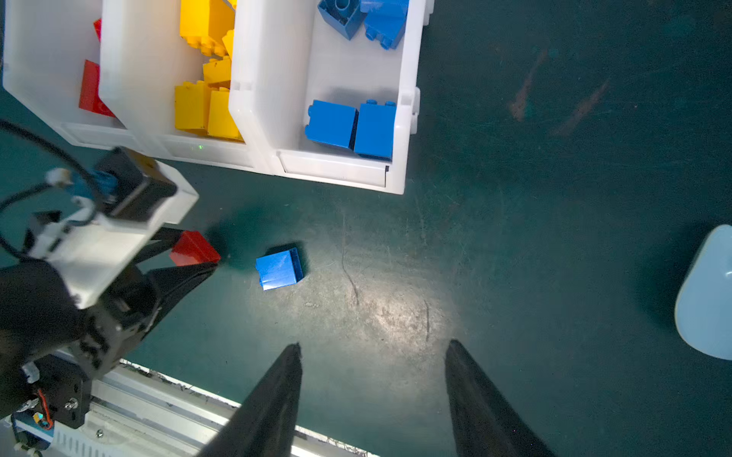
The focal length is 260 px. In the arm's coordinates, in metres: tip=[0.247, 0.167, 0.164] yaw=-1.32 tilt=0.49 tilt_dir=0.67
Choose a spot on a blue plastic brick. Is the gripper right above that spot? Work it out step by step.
Blue plastic brick: at (278, 267)
Spot straight below the gripper: (397, 265)
Offset right in the image ≈ -0.115 m
Offset up in the image ≈ -0.003 m
Image right, in the arm's axes = (cos(yaw), sin(yaw)) = (cos(-1.32), sin(-1.32)) = (0.248, -0.969)
Image up, in the arm's axes = (-sin(yaw), cos(yaw)) = (0.969, 0.248)
Move = offset right × image right + offset up × image up = -0.115 × (0.248, -0.969) + (-0.003) × (0.969, 0.248) = (-0.031, 0.111) m
Goal = tip + move = (0.247, 0.167) + (-0.031, 0.111) = (0.216, 0.278) m
Distance to move = √((-0.031)² + 0.111²) = 0.115 m
Lined up (within 0.02 m)? 0.115 ≥ 0.02, so no
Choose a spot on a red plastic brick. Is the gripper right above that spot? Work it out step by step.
Red plastic brick: at (191, 251)
Spot straight below the gripper: (397, 265)
Offset right in the image ≈ -0.202 m
Offset up in the image ≈ 0.010 m
Image right, in the arm's axes = (cos(yaw), sin(yaw)) = (cos(-1.32), sin(-1.32)) = (0.248, -0.969)
Image up, in the arm's axes = (-sin(yaw), cos(yaw)) = (0.969, 0.248)
Move = offset right × image right + offset up × image up = -0.202 × (0.248, -0.969) + 0.010 × (0.969, 0.248) = (-0.040, 0.198) m
Goal = tip + move = (0.247, 0.167) + (-0.040, 0.198) = (0.207, 0.365) m
Distance to move = √((-0.040)² + 0.198²) = 0.202 m
Lined up (within 0.02 m)? 0.202 ≥ 0.02, so no
